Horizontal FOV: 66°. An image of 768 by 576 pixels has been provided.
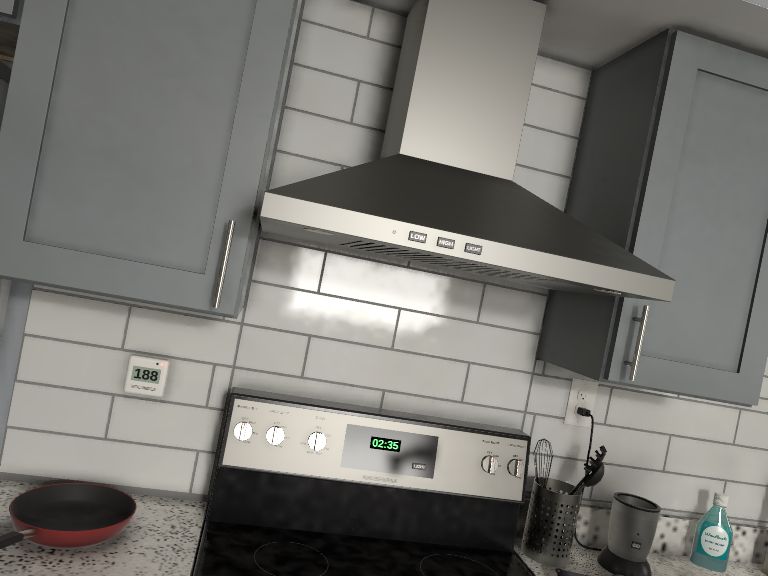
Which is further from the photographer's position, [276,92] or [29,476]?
[29,476]

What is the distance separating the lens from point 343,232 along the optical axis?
0.958 meters

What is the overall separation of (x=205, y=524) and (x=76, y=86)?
0.938 m

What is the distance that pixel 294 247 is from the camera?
4.700ft

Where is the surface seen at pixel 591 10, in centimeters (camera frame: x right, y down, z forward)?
(44.9, -60.1, 127.0)

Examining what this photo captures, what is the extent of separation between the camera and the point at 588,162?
1.503 m

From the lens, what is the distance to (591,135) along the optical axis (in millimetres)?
1514

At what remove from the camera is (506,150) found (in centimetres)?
127.4

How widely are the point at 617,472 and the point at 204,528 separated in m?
1.103

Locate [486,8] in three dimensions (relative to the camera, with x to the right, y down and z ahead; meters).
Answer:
(0.218, -0.595, 1.250)

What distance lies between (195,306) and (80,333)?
44.0 centimetres

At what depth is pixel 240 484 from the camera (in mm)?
1343

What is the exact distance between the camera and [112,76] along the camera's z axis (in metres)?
1.047

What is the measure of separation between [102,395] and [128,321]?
0.594 ft

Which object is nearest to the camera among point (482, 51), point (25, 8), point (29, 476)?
point (25, 8)

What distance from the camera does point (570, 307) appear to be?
1.456 meters

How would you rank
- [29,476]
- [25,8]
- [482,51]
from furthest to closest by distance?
1. [29,476]
2. [482,51]
3. [25,8]

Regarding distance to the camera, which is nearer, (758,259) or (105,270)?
(105,270)

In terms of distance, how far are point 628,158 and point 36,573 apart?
1.432m

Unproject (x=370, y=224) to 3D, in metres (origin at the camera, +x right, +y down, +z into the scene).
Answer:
(-0.022, -0.105, 0.966)

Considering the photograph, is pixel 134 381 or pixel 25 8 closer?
pixel 25 8

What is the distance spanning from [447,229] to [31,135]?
0.739 meters

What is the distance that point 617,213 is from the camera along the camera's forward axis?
1.333 meters
